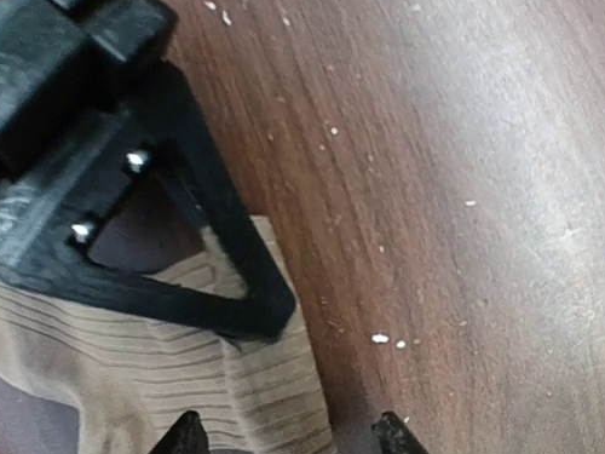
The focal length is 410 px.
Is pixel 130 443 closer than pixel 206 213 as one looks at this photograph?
No

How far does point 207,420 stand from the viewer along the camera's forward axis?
0.476 feet

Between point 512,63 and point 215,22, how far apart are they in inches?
4.10

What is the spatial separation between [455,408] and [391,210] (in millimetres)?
72

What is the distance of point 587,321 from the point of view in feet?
0.359

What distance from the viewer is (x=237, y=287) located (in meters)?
0.114

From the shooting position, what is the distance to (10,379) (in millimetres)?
183

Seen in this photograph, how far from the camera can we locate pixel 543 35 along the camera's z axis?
0.348 feet

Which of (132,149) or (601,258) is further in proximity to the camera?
(601,258)

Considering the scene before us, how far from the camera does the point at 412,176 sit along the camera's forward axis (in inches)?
4.81

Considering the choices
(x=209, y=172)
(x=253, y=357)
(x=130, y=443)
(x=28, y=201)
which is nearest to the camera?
(x=28, y=201)

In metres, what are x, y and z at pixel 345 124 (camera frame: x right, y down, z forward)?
(0.014, -0.033, 0.126)

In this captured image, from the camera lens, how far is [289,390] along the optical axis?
124 millimetres

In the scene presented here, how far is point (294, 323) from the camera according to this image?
127 millimetres

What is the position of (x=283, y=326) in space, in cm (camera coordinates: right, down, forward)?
(-0.6, 3.0, 12.0)

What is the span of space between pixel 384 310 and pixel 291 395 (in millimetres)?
41

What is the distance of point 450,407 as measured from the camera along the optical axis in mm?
124

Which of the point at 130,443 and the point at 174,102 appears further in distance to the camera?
the point at 130,443

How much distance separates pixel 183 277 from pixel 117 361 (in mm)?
52

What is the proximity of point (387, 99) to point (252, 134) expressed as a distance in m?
0.047

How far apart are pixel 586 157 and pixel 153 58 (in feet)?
0.413

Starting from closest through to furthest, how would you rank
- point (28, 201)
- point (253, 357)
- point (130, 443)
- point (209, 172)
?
point (28, 201) → point (209, 172) → point (253, 357) → point (130, 443)

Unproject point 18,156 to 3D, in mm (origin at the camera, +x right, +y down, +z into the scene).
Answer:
(-54, -13, 64)
